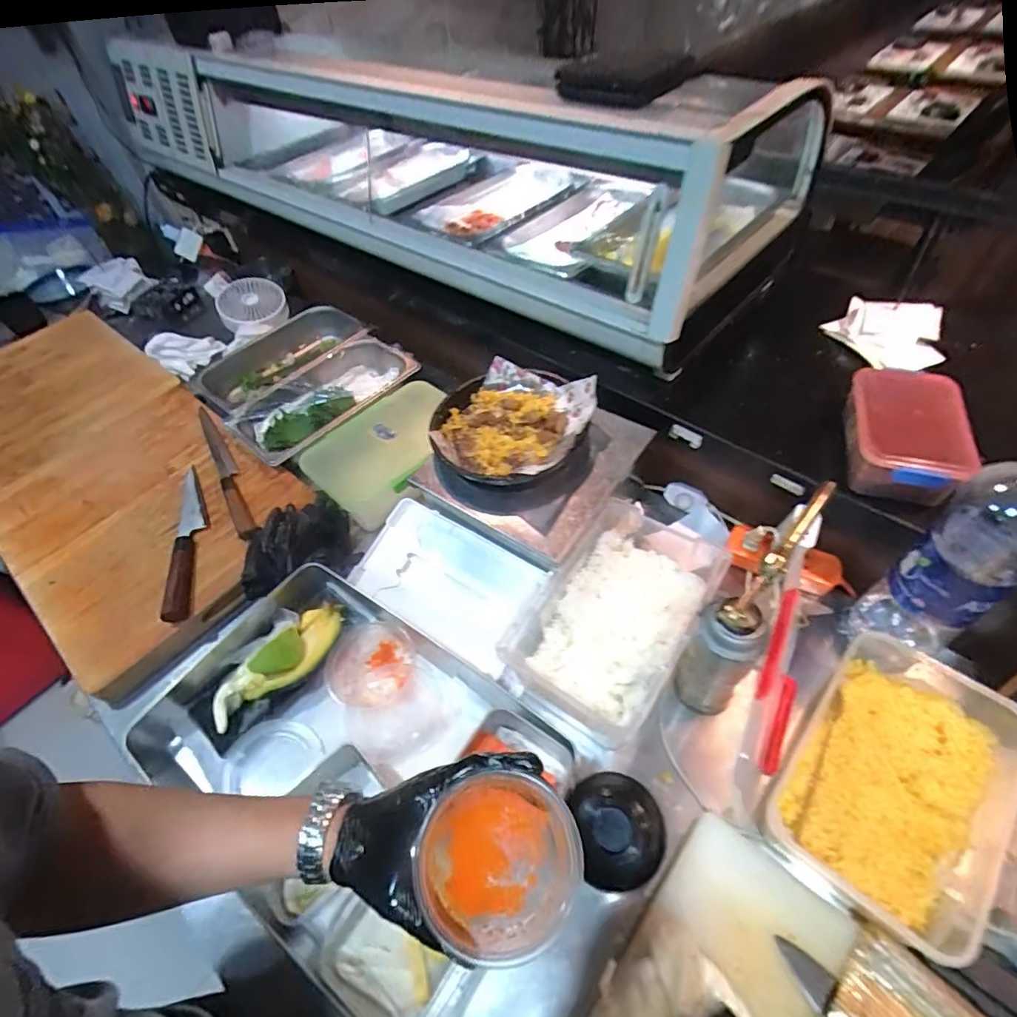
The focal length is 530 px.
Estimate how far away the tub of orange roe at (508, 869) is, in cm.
36.3
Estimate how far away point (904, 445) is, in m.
0.558
